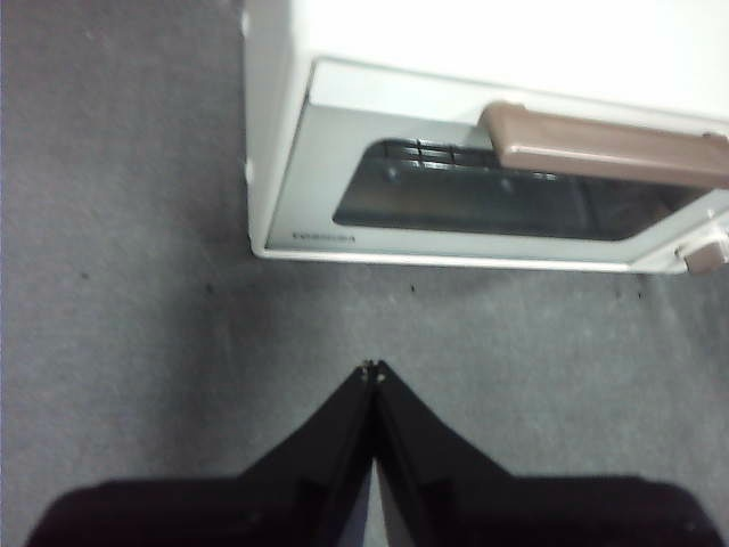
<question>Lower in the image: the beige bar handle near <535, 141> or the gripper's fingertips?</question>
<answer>The gripper's fingertips.</answer>
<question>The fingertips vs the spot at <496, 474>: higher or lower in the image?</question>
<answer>Higher.</answer>
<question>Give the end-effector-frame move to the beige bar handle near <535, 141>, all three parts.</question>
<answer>Right by 6.5 centimetres / up by 4.7 centimetres / forward by 11.2 centimetres.</answer>
